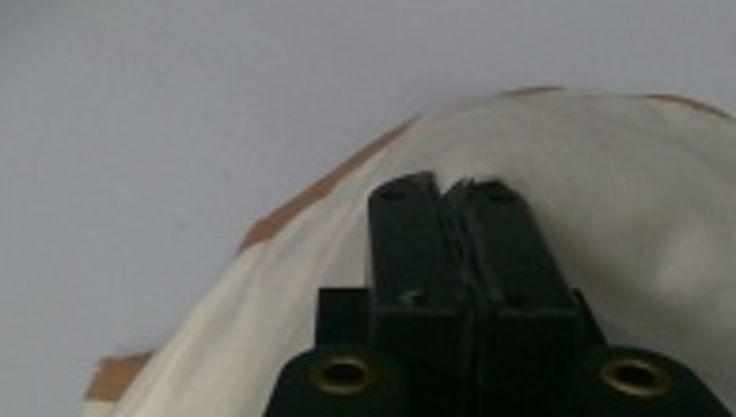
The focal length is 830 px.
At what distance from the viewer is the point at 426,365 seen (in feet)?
0.262

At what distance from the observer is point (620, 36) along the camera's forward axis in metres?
0.269

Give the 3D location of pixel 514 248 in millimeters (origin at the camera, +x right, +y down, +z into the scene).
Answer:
(16, 4, 90)

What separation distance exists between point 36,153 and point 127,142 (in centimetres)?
3.3

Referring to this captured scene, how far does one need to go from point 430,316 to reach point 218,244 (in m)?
0.182

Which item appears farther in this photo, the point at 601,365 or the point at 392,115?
the point at 392,115

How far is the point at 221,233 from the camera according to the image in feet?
0.837

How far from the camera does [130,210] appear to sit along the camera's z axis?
0.264 metres

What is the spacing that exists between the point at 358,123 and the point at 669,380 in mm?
202

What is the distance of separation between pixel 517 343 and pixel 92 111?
24.1 centimetres

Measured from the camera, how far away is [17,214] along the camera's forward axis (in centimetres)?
27.1

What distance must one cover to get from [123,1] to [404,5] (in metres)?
0.110

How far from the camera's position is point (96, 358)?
0.241 meters

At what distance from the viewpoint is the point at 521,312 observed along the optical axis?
78 mm

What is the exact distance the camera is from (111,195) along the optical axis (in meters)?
0.268

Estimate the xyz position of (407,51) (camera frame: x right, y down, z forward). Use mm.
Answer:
(13, -54, 279)

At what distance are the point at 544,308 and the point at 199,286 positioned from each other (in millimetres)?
183

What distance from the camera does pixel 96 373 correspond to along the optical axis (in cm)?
23.9

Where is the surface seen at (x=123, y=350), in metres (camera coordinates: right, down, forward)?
(-0.071, 0.041, 0.241)
